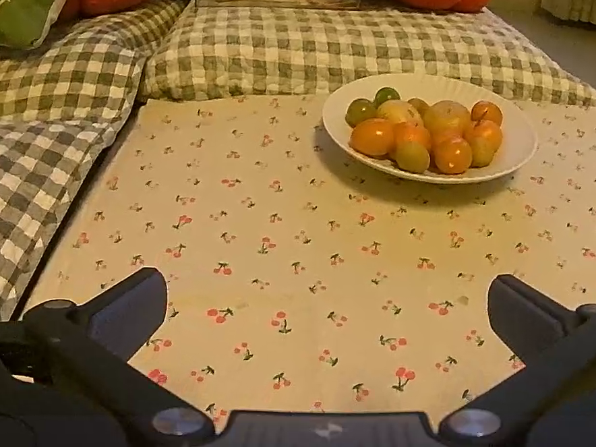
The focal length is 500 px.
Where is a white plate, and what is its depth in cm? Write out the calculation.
Position in the image: (520, 138)
Opposite edges: (322, 112), (537, 145)
Apparent size = sqrt((537 - 322)**2 + (145 - 112)**2) = 218 px
Actual size ~ 20.9 cm
Depth = focal length * actual size / apparent size = 500 * 20.9 / 218 = 47.9 cm
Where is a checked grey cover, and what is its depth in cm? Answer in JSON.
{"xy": [220, 50], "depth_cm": 57.1}
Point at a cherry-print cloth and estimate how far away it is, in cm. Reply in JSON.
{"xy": [325, 281], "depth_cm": 35.3}
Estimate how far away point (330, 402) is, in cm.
26.8
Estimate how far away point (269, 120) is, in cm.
53.8
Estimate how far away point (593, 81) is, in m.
1.702
